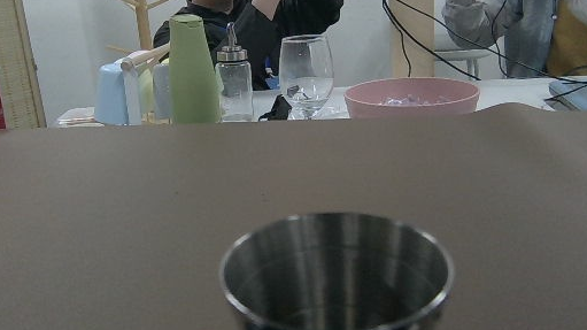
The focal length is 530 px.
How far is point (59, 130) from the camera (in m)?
0.71
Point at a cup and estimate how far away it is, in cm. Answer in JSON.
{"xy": [334, 294], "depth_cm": 12.9}
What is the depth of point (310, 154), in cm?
53.6
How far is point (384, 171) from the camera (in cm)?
47.5
